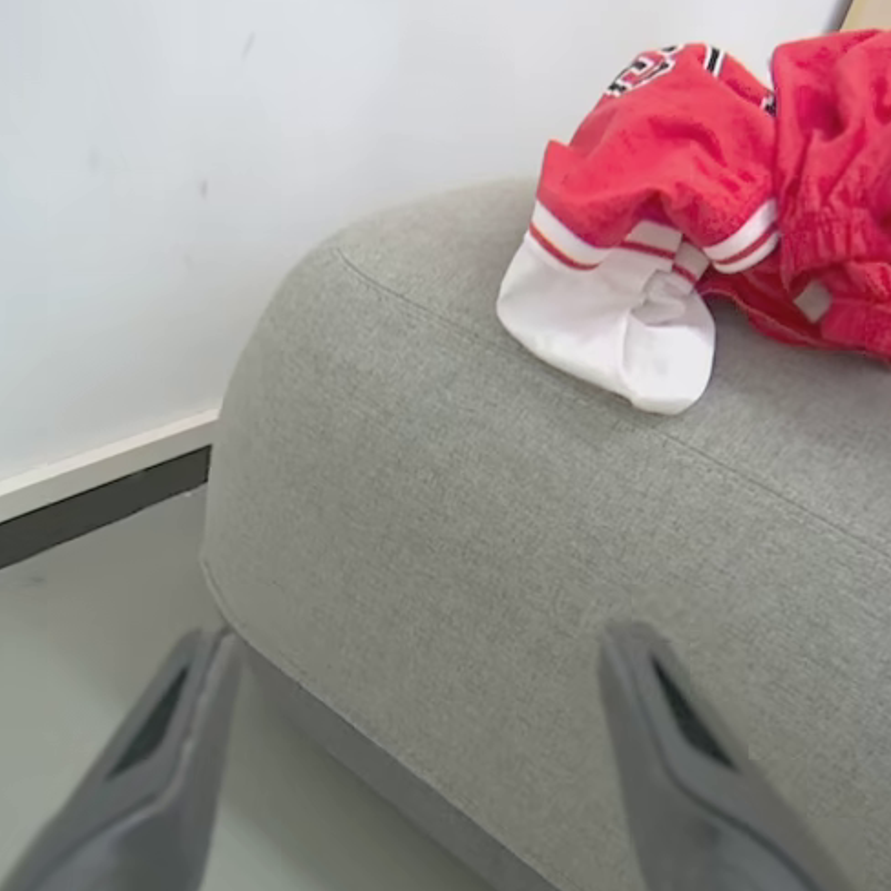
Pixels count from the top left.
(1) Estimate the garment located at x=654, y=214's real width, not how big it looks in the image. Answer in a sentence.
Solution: My estimate is 93 mm.
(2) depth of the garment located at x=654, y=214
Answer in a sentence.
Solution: The garment located at x=654, y=214 sits about 342 mm away.
